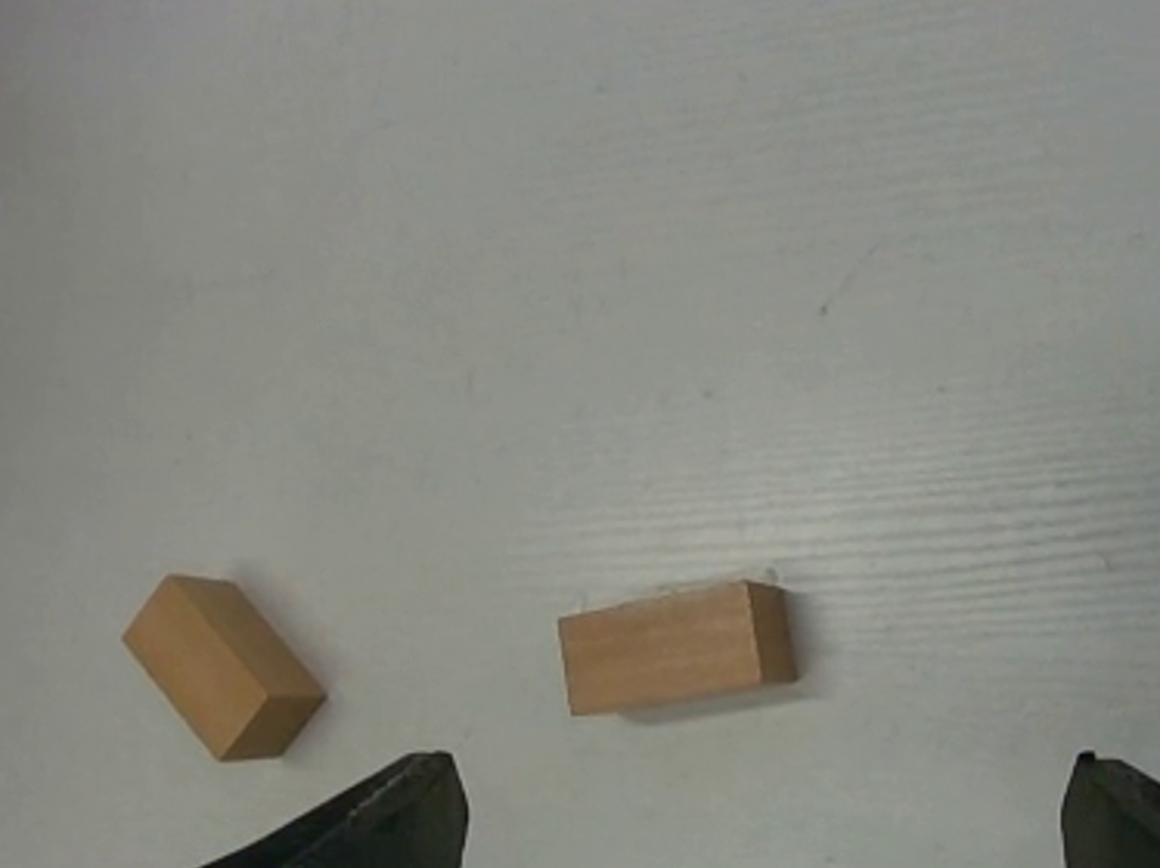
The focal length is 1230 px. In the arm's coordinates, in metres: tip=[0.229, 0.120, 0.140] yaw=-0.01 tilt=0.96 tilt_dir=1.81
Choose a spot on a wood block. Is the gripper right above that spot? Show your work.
Wood block: pixel (218, 661)
Where the gripper would land: (968, 737)
Offset right in the picture ~ -0.197 m
Offset up in the picture ~ 0.019 m
Picture right, in the arm's axes = (cos(yaw), sin(yaw)) = (cos(-0.01), sin(-0.01)) = (1.000, -0.010)
Picture up, in the arm's axes = (-sin(yaw), cos(yaw)) = (0.010, 1.000)
Move = offset right * picture right + offset up * picture up = -0.197 * (1.000, -0.010) + 0.019 * (0.010, 1.000) = (-0.197, 0.021) m
Goal = tip + move = (0.229, 0.120) + (-0.197, 0.021) = (0.032, 0.141) m
Length of the move = sqrt((-0.197)**2 + 0.021**2) = 0.198 m
Lined up (within 0.02 m)? 0.198 >= 0.02, so no
